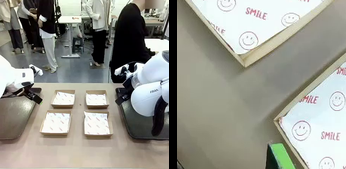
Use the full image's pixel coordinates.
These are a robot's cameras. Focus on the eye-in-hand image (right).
The camera sees the spot at 184,91 at a depth of 23.6 cm.
Going straight from the spot at 301,37 to the spot at 294,5 covers 3.2 cm.
The scene depth at the spot at 294,5 is 25.9 cm.
The depth of the spot at 249,73 is 24.6 cm.
The spot at 320,7 has a depth from the camera of 25.2 cm.
distance from the spot at 297,152 to the spot at 184,91 is roughly 11.5 cm
